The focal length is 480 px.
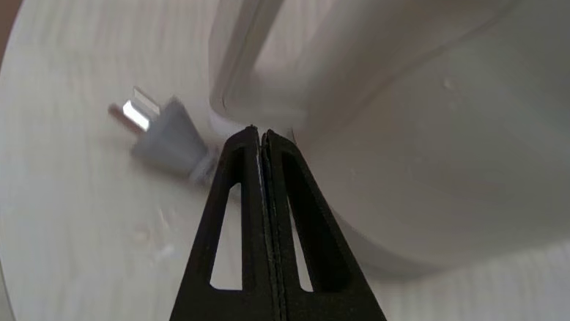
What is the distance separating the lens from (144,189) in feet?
0.794

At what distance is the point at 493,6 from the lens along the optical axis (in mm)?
134

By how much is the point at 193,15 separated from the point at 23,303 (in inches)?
7.46

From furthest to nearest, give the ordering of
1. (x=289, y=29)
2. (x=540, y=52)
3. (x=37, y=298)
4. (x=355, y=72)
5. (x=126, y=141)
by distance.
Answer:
(x=289, y=29), (x=126, y=141), (x=37, y=298), (x=355, y=72), (x=540, y=52)

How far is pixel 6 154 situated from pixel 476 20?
0.213m

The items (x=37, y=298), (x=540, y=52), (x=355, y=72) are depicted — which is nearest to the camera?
(x=540, y=52)

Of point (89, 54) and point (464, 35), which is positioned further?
point (89, 54)

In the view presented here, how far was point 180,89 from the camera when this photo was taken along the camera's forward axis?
0.270 m

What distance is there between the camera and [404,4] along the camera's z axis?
0.513ft

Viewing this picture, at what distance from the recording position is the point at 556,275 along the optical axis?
30.7cm

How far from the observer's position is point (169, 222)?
0.240 meters

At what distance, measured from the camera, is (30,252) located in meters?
0.212

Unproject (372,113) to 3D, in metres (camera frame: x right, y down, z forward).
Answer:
(0.031, -0.017, 0.181)

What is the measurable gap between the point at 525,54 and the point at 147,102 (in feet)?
0.599

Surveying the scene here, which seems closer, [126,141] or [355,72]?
[355,72]

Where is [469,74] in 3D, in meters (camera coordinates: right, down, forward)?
(0.052, -0.024, 0.145)

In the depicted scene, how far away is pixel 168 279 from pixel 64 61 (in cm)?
13.4

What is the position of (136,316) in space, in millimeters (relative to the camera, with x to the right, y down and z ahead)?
(-70, 74, 218)

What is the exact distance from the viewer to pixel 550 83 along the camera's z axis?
135 millimetres

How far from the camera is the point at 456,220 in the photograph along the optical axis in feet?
0.627

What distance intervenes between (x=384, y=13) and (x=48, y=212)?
0.174 meters

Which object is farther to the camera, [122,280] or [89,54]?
[89,54]

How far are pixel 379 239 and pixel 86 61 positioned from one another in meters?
0.182
